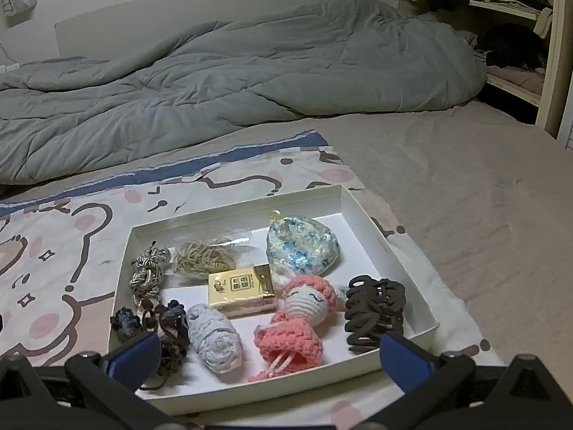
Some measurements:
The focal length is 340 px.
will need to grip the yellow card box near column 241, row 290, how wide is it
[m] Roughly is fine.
Something like 0.07 metres.
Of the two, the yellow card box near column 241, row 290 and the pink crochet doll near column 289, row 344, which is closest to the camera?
The pink crochet doll is nearer.
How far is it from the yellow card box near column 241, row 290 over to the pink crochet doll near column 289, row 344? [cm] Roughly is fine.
Straight line: 10 centimetres.
